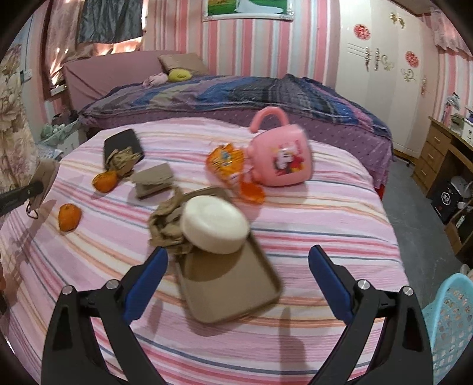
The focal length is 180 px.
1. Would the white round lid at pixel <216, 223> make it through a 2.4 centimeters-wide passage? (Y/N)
N
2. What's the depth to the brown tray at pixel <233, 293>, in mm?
128 millimeters
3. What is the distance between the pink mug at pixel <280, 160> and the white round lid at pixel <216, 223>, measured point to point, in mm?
106 millimeters
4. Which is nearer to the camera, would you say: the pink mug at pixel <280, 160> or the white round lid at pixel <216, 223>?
the white round lid
